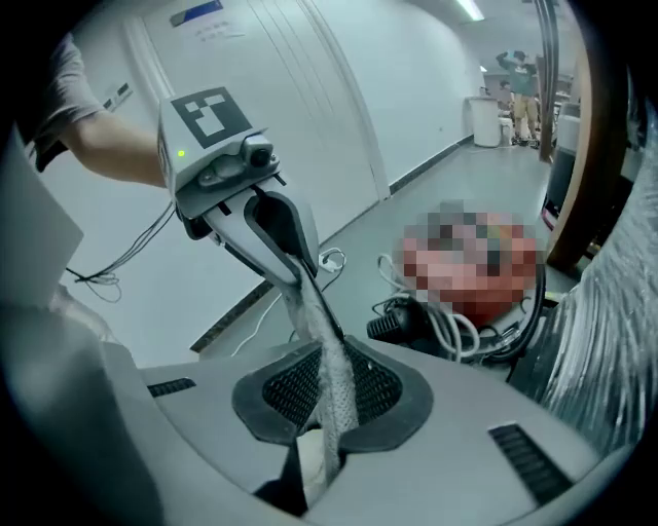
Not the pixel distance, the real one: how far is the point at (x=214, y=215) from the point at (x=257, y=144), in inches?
2.6 inches.

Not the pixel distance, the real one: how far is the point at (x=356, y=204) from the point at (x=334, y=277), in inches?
24.3 inches.

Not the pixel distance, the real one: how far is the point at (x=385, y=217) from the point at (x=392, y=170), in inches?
18.6 inches.

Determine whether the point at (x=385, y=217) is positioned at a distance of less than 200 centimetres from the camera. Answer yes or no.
Yes.

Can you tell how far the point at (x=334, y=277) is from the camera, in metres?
0.856 metres.

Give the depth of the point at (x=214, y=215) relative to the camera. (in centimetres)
9.8 centimetres.

